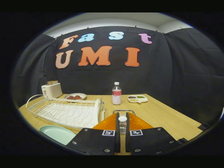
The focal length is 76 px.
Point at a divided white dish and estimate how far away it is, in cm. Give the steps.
Location: (137, 98)
Endpoints: (127, 98), (147, 98)
Size in the image = 147 - 127 = 20 px
Real size ≈ 15.8 cm
Distance from the camera = focal length * real size / size in the image = 76 * 15.8 / 20 = 60.0 cm
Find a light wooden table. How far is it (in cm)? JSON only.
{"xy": [167, 116], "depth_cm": 32.3}
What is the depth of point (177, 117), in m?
0.298
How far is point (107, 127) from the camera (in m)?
0.087
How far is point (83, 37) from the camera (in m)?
0.615
